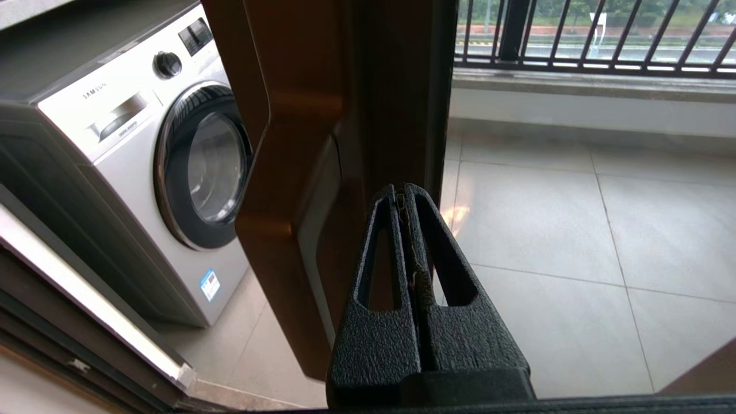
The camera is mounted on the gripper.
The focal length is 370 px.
Is the spot at column 49, row 250 further back in the scene than the spot at column 180, row 322?
No
which of the spot at column 77, row 112 and the spot at column 584, row 302 does the camera see from farther away
The spot at column 584, row 302
What's the camera's distance to the spot at column 673, row 69? Roughly is fine. Say it as you would aloud.
One hundred eighty centimetres
When you look at this picture and think about how far things are from the camera, which would you say is nearer, the spot at column 477, row 154 or the spot at column 591, row 342?
The spot at column 591, row 342
Give me the direct distance from the spot at column 591, row 342 to the spot at column 673, row 69. Roughly is fine. Say it as you would aloud.
One hundred forty-eight centimetres
